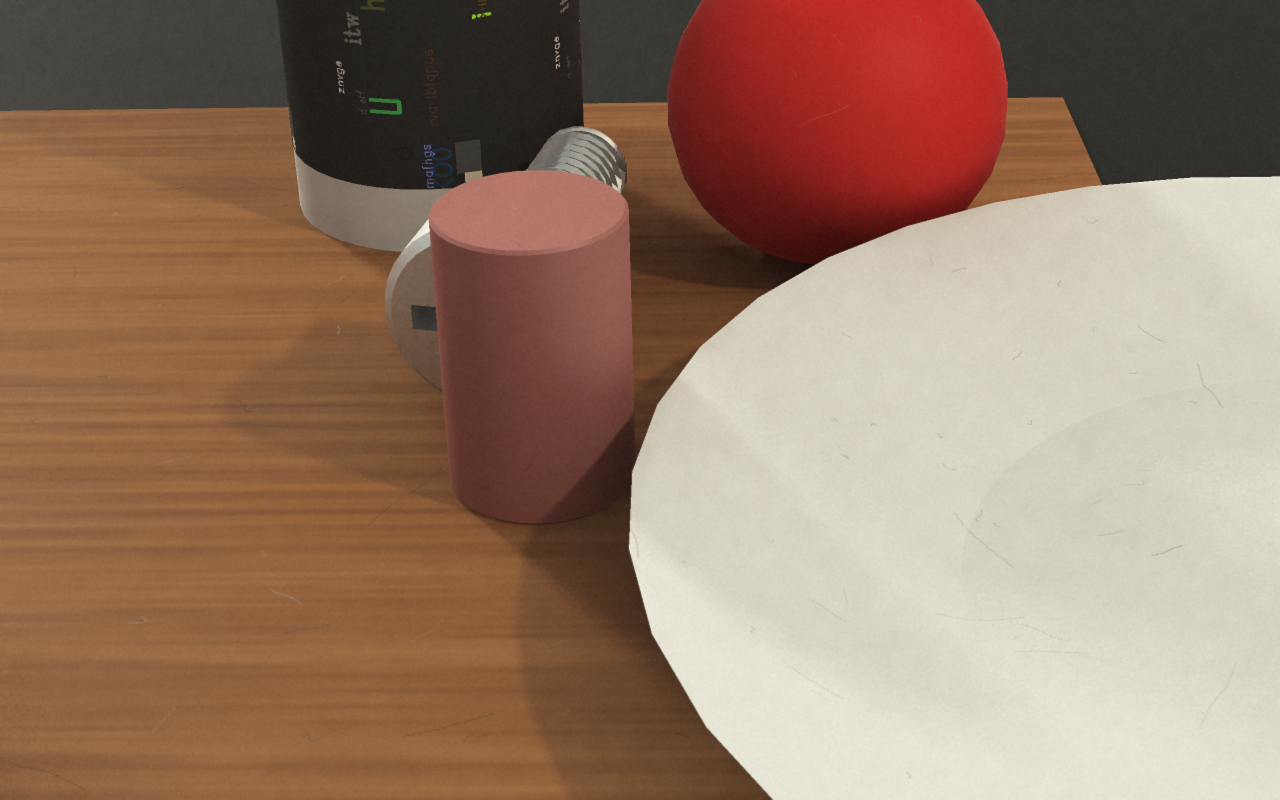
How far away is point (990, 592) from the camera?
311mm

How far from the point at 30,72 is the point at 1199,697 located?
0.378 meters

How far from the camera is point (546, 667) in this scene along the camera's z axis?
304 mm

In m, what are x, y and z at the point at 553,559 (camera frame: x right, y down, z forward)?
(-0.014, 0.027, 0.329)

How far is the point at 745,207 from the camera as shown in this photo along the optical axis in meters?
0.398

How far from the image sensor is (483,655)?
0.307 metres

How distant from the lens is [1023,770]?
27.0cm

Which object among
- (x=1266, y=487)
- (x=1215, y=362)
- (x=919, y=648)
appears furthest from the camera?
(x=1215, y=362)

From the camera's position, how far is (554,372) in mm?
323

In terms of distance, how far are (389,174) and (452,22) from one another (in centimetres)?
3.7

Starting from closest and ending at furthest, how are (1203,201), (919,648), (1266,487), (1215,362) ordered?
(919,648) < (1266,487) < (1215,362) < (1203,201)

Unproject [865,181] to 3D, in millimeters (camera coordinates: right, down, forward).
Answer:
(44, -43, 386)

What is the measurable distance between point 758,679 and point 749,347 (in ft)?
0.299

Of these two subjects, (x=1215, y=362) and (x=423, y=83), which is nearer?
(x=1215, y=362)

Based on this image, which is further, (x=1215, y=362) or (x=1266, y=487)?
(x=1215, y=362)

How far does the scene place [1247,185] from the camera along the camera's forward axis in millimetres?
400

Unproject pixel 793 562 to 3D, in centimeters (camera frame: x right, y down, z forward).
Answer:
(2.4, 2.5, 30.3)

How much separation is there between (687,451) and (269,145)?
208 millimetres

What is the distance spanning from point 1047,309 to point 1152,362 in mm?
22

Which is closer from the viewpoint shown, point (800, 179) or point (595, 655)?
point (595, 655)

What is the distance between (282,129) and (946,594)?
0.252 metres

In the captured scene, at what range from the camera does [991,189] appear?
0.455 meters

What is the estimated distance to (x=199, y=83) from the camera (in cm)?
53.0
